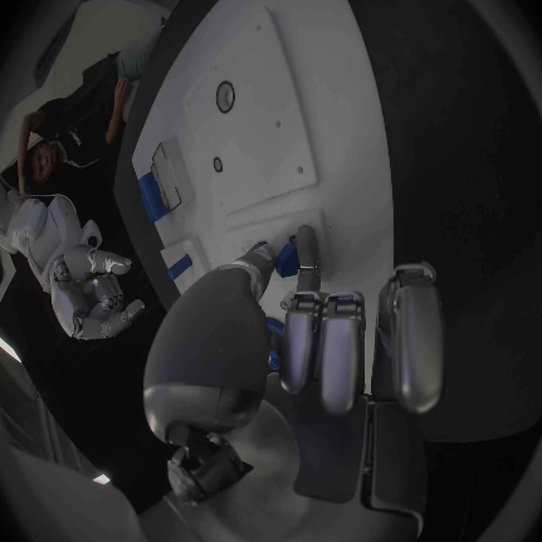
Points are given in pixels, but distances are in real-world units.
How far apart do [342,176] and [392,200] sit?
38 millimetres

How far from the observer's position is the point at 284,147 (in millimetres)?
112

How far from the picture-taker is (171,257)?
29.0 centimetres

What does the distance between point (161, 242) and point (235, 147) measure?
11.70 inches

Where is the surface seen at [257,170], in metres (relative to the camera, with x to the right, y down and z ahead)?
(-0.012, -0.066, 0.131)

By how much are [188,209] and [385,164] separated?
0.760 ft

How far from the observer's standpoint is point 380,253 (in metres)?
0.115

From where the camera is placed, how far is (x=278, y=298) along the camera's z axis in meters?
0.199

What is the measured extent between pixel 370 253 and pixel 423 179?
0.060 metres

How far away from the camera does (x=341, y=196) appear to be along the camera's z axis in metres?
0.114

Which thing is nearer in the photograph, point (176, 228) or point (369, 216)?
point (369, 216)

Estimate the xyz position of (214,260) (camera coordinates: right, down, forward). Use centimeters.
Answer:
(-8.0, -1.2, 23.7)

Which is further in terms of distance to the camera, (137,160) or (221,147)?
(137,160)

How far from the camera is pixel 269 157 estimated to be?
121 millimetres

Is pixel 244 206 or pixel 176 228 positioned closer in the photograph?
pixel 244 206

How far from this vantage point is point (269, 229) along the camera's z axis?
152mm

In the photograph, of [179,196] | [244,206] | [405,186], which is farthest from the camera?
[179,196]

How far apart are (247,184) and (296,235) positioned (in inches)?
2.24

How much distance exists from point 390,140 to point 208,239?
0.714 feet

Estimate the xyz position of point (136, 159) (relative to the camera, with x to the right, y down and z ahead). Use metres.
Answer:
(-0.266, -0.178, 0.251)

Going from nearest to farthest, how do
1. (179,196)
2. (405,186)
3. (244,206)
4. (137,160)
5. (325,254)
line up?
(405,186)
(325,254)
(244,206)
(179,196)
(137,160)

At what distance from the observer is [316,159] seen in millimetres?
111

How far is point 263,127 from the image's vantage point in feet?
0.367
